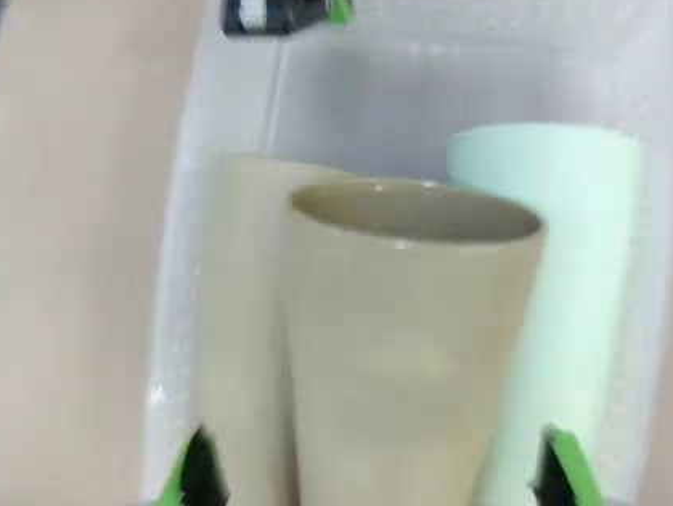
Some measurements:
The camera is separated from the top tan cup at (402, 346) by 17.0 centimeters.
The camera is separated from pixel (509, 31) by 29.1 centimeters.
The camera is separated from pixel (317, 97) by 32.5 centimeters.
